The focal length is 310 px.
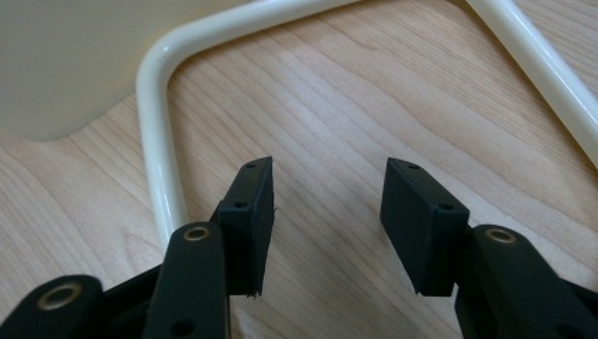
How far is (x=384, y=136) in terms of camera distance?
0.410 feet

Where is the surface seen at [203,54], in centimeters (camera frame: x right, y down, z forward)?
(-4.4, -5.4, 14.3)

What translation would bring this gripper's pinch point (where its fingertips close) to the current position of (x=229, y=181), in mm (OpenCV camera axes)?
(-36, -2, 8)

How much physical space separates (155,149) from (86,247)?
4.6cm

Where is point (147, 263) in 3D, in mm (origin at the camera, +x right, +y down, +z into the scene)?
(-55, 34, 110)

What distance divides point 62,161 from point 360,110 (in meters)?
0.126

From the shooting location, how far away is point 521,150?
12.1 cm

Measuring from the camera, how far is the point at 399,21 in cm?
14.6

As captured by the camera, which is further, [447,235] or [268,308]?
[268,308]

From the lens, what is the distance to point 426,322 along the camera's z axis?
0.329 ft

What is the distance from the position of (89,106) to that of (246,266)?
0.111 metres

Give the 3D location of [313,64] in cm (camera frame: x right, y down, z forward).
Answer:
(0.7, -4.7, 13.9)

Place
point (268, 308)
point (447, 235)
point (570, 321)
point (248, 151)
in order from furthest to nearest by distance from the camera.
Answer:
point (248, 151)
point (268, 308)
point (447, 235)
point (570, 321)

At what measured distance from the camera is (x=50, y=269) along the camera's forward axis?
11.1cm

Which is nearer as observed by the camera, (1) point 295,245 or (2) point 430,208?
(2) point 430,208

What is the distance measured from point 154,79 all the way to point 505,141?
14.2 cm

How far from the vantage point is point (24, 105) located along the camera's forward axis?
13.2 centimetres

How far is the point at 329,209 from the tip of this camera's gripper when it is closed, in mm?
9

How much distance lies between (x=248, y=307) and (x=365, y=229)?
49 mm

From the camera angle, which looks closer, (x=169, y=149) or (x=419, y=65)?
(x=169, y=149)

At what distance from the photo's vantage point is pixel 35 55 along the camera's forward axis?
0.125m

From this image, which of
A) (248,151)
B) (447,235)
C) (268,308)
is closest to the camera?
(447,235)

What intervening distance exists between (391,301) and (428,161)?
0.054m

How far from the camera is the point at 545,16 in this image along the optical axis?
14.4 centimetres

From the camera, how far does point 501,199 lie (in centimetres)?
11.4

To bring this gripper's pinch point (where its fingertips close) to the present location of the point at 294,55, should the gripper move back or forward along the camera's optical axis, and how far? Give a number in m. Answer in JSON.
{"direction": "forward", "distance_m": 0.028}

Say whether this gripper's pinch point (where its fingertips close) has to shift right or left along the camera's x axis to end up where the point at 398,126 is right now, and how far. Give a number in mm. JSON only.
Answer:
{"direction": "right", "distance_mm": 32}
